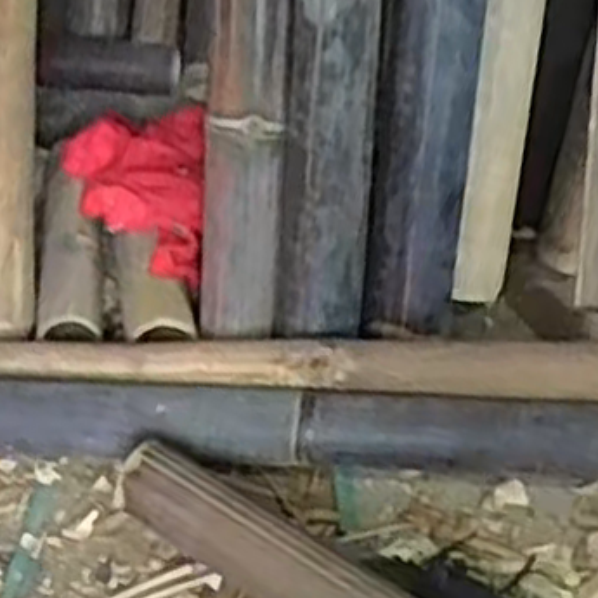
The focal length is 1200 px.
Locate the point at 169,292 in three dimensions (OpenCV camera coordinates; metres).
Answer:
(-0.104, -0.005, 0.957)

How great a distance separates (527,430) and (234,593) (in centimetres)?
23.5

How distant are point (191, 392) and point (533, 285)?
332 mm

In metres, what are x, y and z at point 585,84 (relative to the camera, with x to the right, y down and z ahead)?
(0.229, -0.171, 0.998)

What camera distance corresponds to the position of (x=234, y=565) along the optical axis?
0.757 m

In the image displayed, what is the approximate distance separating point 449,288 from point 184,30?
485 mm

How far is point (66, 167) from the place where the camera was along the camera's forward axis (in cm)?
105.8

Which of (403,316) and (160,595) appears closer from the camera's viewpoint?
(160,595)

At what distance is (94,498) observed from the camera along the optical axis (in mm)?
848

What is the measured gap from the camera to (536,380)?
0.854 meters

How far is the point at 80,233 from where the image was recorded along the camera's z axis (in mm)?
1038

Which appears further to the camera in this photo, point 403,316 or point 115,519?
point 403,316

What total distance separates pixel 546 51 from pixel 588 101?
0.060 metres

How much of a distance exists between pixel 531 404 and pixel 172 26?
638 mm

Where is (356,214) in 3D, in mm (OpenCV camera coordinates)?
(42, -62, 899)

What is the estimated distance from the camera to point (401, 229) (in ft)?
3.089

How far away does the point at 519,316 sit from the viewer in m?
1.008

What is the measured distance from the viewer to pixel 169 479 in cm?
78.8

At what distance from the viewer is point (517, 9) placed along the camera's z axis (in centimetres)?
96.4
